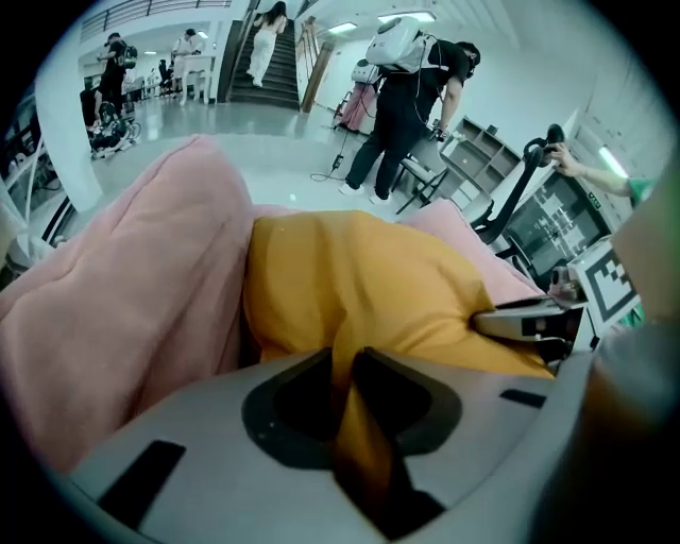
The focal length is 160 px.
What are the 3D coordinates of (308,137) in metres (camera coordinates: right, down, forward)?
(-0.312, -1.205, 1.170)

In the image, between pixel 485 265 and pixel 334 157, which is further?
pixel 334 157

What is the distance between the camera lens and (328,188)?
1305 millimetres

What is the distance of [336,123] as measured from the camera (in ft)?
6.404

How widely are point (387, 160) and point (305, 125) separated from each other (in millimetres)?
1110

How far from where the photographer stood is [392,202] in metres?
1.654

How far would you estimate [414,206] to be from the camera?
1854 millimetres

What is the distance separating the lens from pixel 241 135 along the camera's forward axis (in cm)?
84.1

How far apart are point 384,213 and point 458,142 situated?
138.0 centimetres

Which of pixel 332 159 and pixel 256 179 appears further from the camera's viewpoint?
pixel 332 159

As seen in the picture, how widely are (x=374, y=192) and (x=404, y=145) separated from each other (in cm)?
53.8

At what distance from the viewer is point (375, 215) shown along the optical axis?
4.475ft

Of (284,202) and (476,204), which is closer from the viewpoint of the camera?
(284,202)

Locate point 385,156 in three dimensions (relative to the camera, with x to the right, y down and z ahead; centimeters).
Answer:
(33.0, -91.7, 109.2)

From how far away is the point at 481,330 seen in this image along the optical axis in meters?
0.136

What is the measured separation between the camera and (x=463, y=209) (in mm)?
1381

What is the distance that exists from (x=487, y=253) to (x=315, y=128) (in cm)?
209.9
